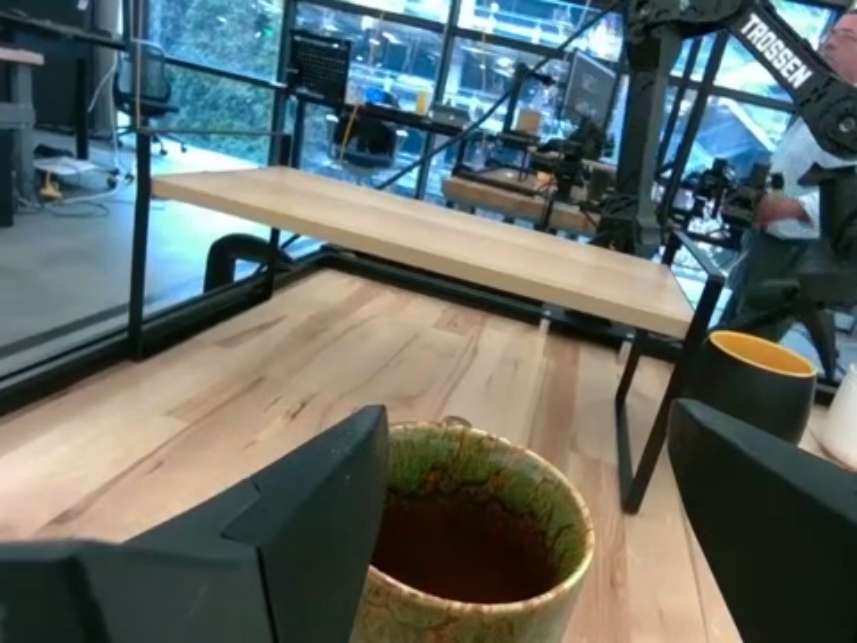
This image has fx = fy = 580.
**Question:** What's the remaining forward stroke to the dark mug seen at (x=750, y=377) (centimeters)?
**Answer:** 31.7 centimeters

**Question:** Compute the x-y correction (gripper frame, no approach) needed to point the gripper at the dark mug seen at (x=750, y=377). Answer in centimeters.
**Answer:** 20.7 centimeters to the right, then 13.7 centimeters down

